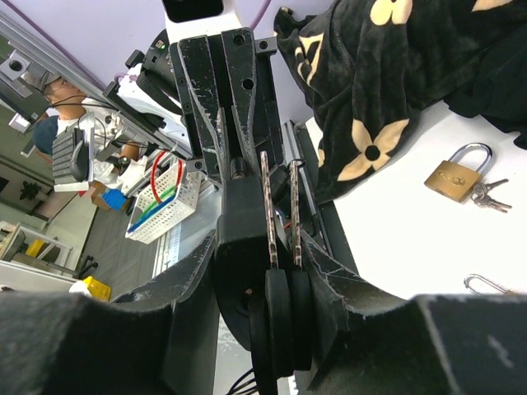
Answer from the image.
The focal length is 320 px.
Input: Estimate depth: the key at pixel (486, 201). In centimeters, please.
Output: It's roughly 45.6 centimeters from the lens.
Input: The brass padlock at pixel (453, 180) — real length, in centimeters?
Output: 10.3 centimeters, roughly.
